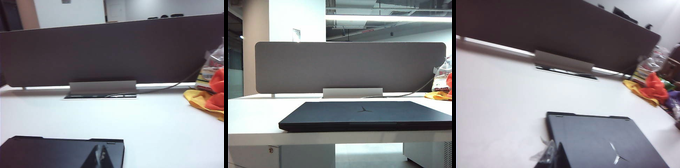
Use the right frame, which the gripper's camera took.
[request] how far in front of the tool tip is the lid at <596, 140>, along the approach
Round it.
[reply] Around 27 centimeters to go.
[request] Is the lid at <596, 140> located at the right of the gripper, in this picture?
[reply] yep
